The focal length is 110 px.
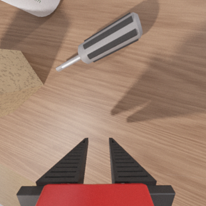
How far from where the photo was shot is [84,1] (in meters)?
0.121

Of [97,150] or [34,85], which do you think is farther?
[97,150]

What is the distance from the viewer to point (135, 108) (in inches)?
5.57

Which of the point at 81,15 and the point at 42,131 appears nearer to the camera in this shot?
the point at 81,15

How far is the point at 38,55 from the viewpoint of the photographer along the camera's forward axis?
0.529 ft

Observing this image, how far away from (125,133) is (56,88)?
0.403 ft

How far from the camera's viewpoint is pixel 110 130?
16.4 cm

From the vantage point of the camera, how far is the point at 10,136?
0.830ft

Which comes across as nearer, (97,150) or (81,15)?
(81,15)

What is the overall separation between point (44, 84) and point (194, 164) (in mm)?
235

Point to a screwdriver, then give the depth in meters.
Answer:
[108, 40], 0.105 meters

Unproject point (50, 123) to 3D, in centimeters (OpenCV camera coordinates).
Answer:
(-9.3, 3.7, 19.9)

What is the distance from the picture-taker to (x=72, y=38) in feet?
0.452

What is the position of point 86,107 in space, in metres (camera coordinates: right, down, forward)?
(-0.024, 0.007, 0.164)

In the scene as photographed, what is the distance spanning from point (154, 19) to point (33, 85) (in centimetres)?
16.8

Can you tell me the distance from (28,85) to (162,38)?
0.172 metres

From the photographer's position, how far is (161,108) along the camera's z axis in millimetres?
132

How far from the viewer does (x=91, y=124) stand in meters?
0.171
